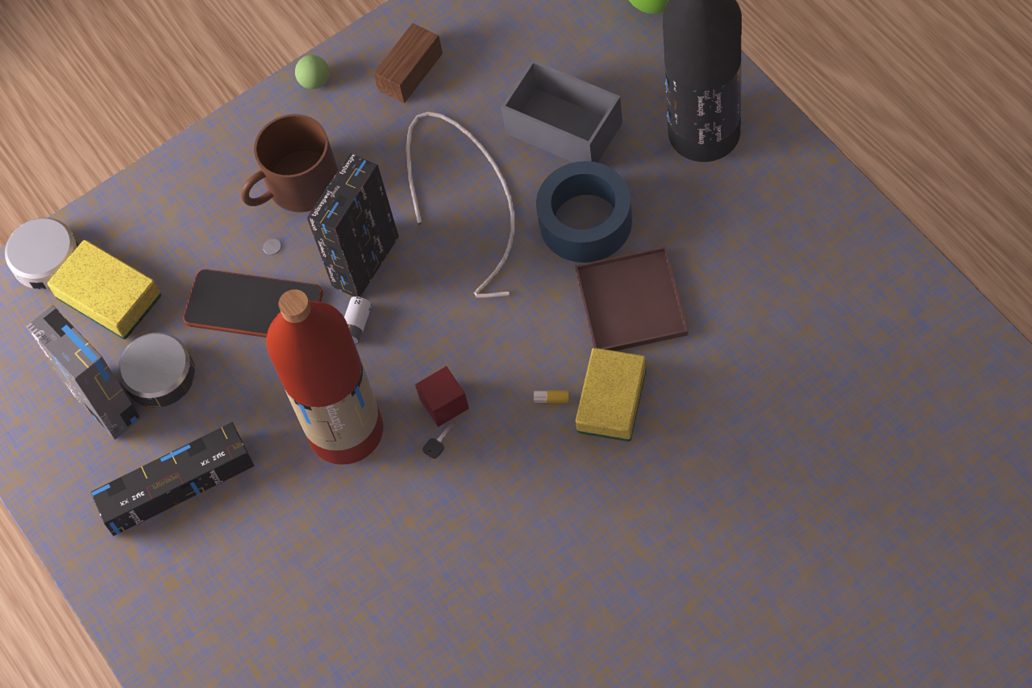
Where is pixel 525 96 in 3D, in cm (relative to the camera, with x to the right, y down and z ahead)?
(1.1, -30.4, 246.3)

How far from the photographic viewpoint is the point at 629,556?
2.20 m

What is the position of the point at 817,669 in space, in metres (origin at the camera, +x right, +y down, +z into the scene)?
(0.319, 0.345, 2.126)

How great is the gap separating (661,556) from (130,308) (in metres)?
0.69

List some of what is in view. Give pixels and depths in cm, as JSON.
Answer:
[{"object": "cube", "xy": [442, 396], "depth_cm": 226.6}]

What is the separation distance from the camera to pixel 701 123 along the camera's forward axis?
2347 mm

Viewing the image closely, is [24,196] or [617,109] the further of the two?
[24,196]

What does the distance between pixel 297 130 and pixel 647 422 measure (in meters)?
0.57

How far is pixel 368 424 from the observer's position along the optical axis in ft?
7.34

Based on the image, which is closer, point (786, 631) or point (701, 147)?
point (786, 631)

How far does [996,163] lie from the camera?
3316 mm

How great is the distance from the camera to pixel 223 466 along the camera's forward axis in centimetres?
226.0

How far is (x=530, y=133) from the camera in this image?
95.76 inches

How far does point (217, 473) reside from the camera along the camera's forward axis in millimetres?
2267

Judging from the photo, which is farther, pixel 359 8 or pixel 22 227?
pixel 359 8

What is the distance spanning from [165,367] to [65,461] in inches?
6.22

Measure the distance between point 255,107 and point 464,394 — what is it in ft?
1.68

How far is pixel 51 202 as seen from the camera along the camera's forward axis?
345.9cm
